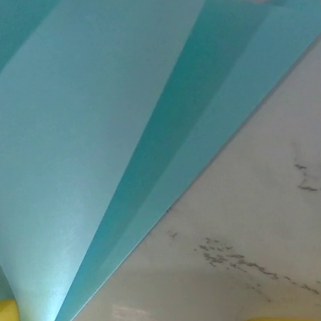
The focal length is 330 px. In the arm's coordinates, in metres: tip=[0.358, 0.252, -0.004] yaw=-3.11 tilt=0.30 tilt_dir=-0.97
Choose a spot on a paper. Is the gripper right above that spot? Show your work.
Paper: at (77, 139)
Going straight down, the gripper lands at: (139, 319)
Gap right in the image ~ -0.012 m
Gap up in the image ~ 0.050 m
Image right, in the arm's axes = (cos(yaw), sin(yaw)) = (cos(-3.11), sin(-3.11)) = (-1.000, -0.032)
Image up, in the arm's axes = (-sin(yaw), cos(yaw)) = (0.032, -1.000)
Move = gap right * image right + gap up * image up = -0.012 * (-1.000, -0.032) + 0.050 * (0.032, -1.000) = (0.014, -0.050) m
New position = tip + move = (0.358, 0.252) + (0.014, -0.050) = (0.372, 0.202) m
Length of the move = sqrt(0.014**2 + (-0.050)**2) = 0.052 m
Lined up (within 0.02 m)? 0.052 >= 0.02, so no
